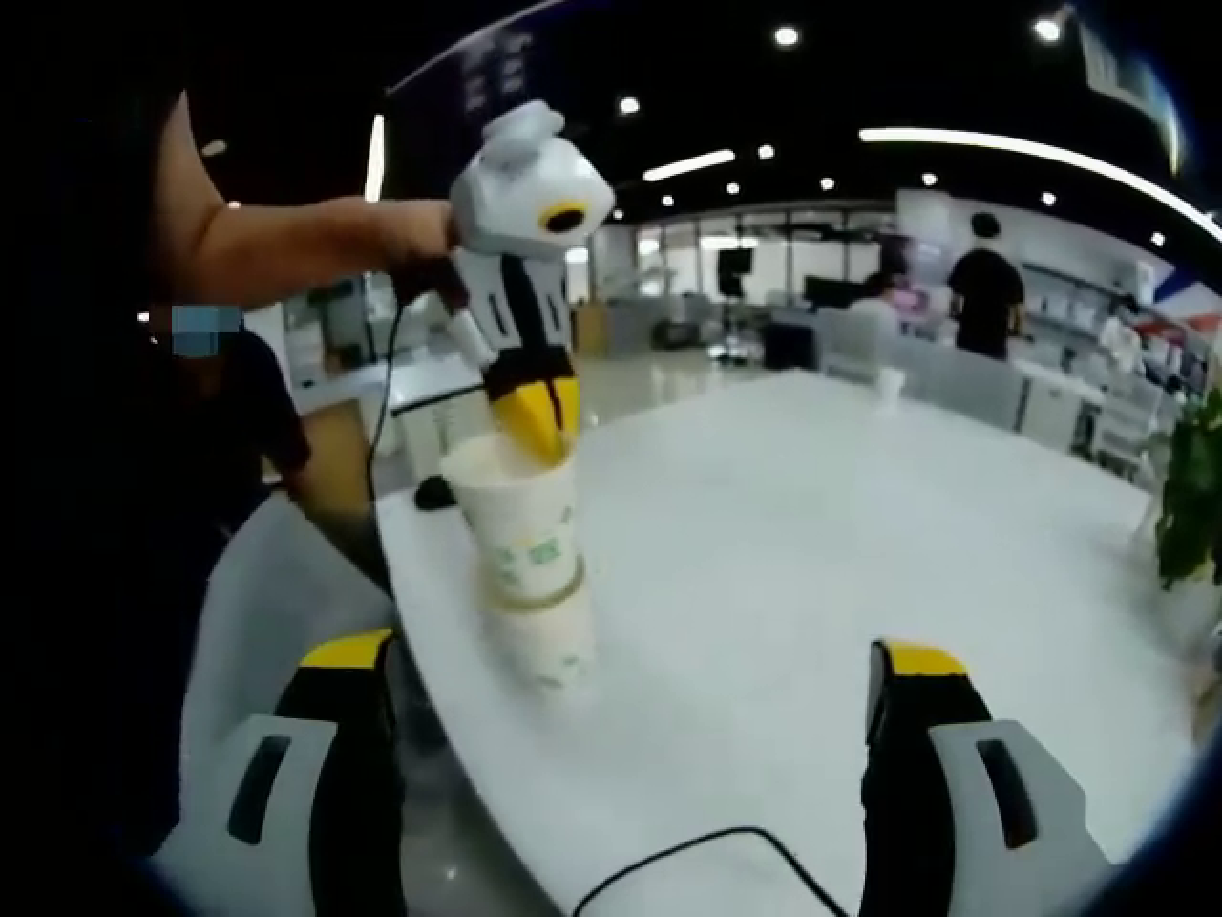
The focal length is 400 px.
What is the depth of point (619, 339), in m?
5.399
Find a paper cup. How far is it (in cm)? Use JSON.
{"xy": [520, 501], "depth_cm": 19.0}
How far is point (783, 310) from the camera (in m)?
4.755
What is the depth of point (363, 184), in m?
2.990
